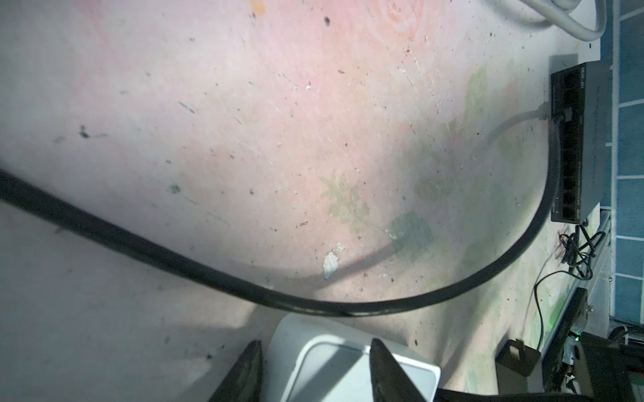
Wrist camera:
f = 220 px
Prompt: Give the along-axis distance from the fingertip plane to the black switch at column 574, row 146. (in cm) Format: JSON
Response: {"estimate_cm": 18.8}

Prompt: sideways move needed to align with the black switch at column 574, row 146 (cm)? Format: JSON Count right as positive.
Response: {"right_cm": 28.8}

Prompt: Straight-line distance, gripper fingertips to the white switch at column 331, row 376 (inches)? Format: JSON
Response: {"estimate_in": 0.5}

